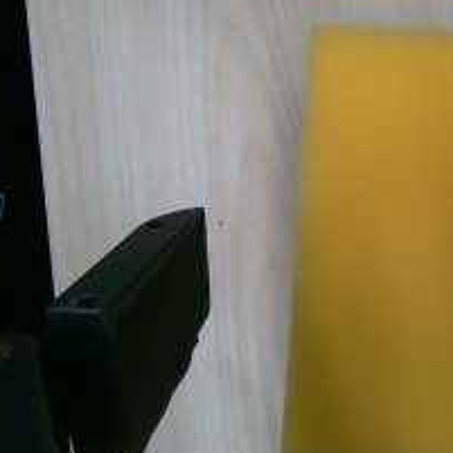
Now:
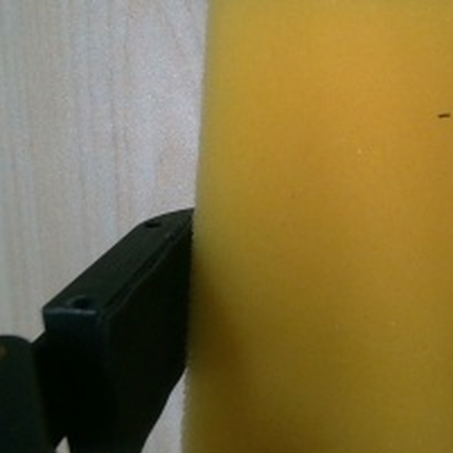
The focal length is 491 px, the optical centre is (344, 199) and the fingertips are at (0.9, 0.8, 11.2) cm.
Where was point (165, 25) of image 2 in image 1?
[249, 55]
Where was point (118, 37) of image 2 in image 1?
[212, 62]
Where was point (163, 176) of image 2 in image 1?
[246, 171]
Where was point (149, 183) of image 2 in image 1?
[235, 179]
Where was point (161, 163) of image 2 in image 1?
[244, 163]
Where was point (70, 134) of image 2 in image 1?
[174, 138]
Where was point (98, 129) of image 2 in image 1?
[195, 135]
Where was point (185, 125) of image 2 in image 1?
[265, 134]
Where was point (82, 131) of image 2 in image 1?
[183, 137]
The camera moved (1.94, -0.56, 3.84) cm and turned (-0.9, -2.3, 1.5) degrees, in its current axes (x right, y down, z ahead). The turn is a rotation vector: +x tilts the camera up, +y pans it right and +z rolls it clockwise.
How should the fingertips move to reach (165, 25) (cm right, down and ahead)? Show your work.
Match in image 1: (249, 55)
Lens distortion: small
Without the rotation = (249, 55) rotated by (0.9, 2.3, -1.5) degrees = (265, 50)
Disparity in x = 265 - 165 = 100 px
Pixels from centre = 265 - 344 = -79 px
Depth = (focal length * move right - pixels from centre * move ahead) / disparity = (491 * 1.94 - (-79) * 3.84) / 100 = (952.54 - (-303.36)) / 100 = 1255.9 / 100 = 12.6 cm
Right of the camera = (x - centre x) * depth / focal length = (165 - 344) * 12.6 / 491 = -4.6 cm
Down from the camera = (y - centre y) * depth / focal length = (25 - 199) * 12.6 / 491 = -4.5 cm
Offset = (right, down, depth) - fingertips = (-4.6, -4.5, 12.6) - (0.9, 0.8, 11.2) = (-5.5, -5.3, 1.4) cm
Is that point where the fingertips would close? no
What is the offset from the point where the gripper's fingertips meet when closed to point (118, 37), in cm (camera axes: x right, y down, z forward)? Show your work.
Match in image 1: (212, 62)
Lens distortion: small
Without the rotation = (212, 62) rotated by (0.9, 2.3, -1.5) degrees = (229, 58)
Disparity in x = 229 - 118 = 111 px
Pixels from centre = 229 - 344 = -115 px
Depth = (focal length * move right - pixels from centre * move ahead) / disparity = (491 * 1.94 - (-115) * 3.84) / 111 = (952.54 - (-441.6)) / 111 = 1394.14 / 111 = 12.6 cm
Right of the camera = (x - centre x) * depth / focal length = (118 - 344) * 12.6 / 491 = -5.8 cm
Down from the camera = (y - centre y) * depth / focal length = (37 - 199) * 12.6 / 491 = -4.2 cm
Offset = (right, down, depth) - fingertips = (-5.8, -4.2, 12.6) - (0.9, 0.8, 11.2) = (-6.7, -5.0, 1.4) cm
Is that point where the fingertips would close? no
